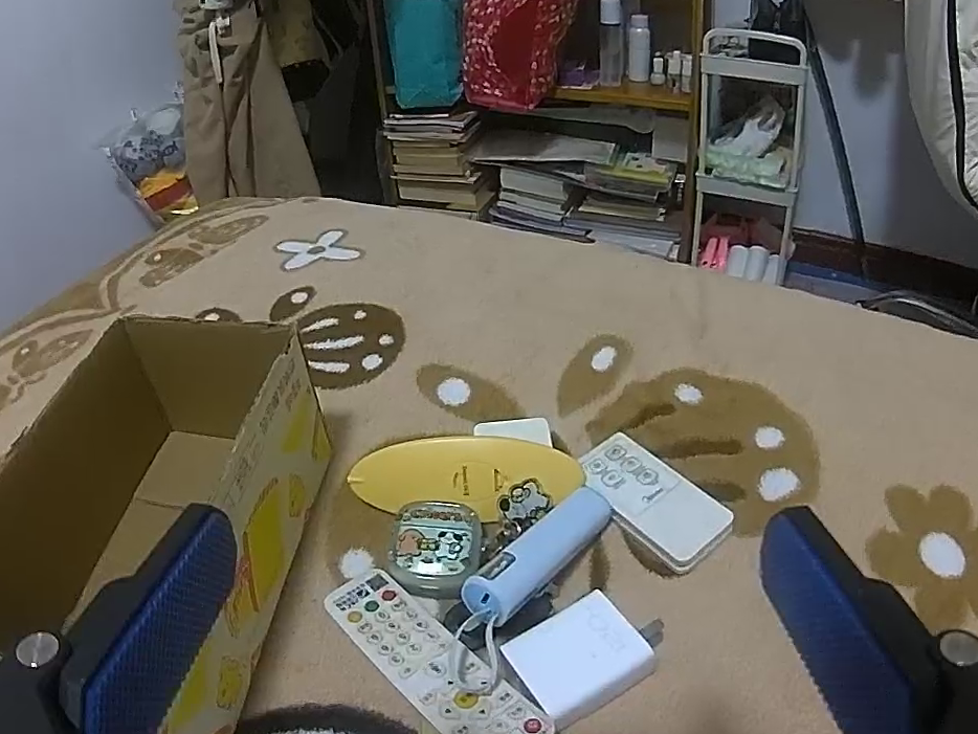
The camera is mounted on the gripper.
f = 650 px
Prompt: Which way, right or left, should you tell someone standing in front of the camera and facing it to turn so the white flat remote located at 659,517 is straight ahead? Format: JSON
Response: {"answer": "left"}

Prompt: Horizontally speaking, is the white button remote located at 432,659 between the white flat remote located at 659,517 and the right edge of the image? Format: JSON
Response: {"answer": "no"}

